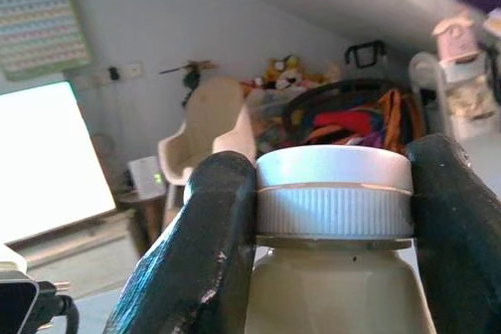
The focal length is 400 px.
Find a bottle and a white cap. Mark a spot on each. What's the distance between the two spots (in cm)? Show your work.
Bottle: pixel (340, 322), depth ≈ 7.9 cm
White cap: pixel (320, 192), depth ≈ 8.1 cm
Difference in the image plane ≈ 2.6 cm
Depth difference = 8.1 - 7.9 = 0.2 cm
Distance = sqrt(difference in the image plane^2 + depth difference^2) = sqrt(2.6^2 + 0.2^2) = 2.6 cm
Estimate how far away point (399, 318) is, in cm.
8.1
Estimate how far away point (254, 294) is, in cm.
8.4
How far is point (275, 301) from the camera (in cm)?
8.2
